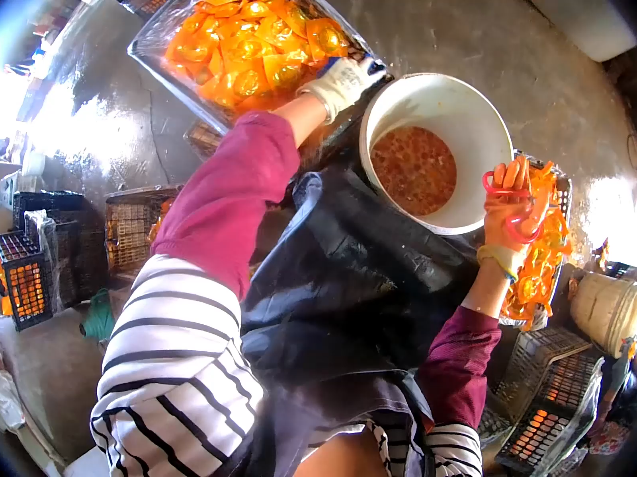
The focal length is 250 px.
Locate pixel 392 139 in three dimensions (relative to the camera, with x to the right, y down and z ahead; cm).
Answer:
(22.2, -29.5, 66.9)

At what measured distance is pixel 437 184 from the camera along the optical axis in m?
0.64

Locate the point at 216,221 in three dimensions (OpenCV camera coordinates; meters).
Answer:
(-0.084, -0.013, 0.189)

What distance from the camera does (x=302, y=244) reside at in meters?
0.36

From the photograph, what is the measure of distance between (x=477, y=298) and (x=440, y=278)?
6.5 cm

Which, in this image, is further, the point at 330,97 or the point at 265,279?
the point at 265,279

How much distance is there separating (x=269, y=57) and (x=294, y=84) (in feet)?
0.25

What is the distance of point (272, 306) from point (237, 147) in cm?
24.8

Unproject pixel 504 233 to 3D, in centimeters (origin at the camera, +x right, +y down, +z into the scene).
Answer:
(25.5, -0.5, 26.5)

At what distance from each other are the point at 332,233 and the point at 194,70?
0.42 meters

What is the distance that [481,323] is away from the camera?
10.48 inches

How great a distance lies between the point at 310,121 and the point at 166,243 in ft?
0.85

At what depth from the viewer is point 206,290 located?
15.2cm

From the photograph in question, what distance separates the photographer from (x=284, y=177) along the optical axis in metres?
0.27

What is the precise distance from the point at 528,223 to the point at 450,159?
43.9 centimetres

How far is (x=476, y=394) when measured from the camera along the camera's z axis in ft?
0.71

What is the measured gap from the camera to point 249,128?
0.24 meters

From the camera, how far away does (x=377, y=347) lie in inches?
15.46

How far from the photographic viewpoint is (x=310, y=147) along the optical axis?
44.5 cm
